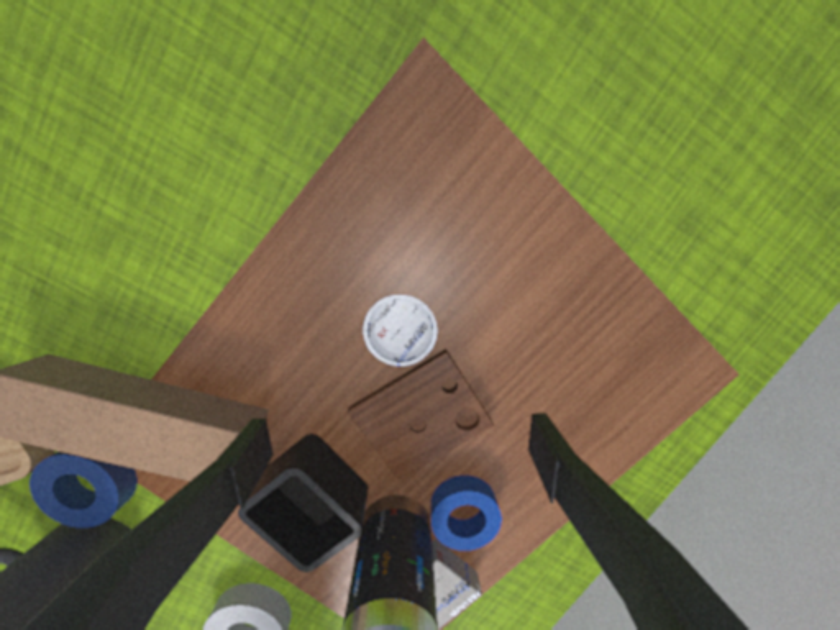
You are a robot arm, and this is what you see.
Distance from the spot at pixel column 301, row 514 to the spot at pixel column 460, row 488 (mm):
133 millimetres
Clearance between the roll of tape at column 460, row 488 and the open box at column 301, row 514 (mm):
54 millimetres
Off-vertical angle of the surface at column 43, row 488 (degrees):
90°
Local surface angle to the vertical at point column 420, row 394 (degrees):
90°
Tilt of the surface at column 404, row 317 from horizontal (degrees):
0°
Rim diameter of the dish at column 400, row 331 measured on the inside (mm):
48 millimetres
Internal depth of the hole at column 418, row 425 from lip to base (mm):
3 millimetres
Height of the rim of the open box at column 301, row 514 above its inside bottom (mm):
38 millimetres
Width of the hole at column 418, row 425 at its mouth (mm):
13 millimetres
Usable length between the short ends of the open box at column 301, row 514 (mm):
63 millimetres
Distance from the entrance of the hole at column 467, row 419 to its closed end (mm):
7 millimetres
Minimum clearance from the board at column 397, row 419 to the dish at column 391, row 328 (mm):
5 millimetres
